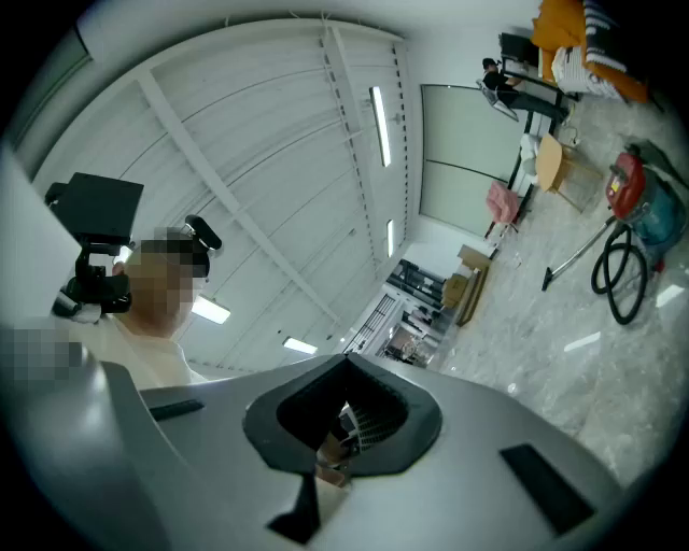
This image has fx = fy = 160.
the depth at the point at (340, 153)? Measure in m. Number only. 2.05
distance camera the point at (364, 277)
Measure in m. Number only. 4.24
Depth-wise, which is further back, the point at (356, 213) or the point at (394, 183)? point at (394, 183)
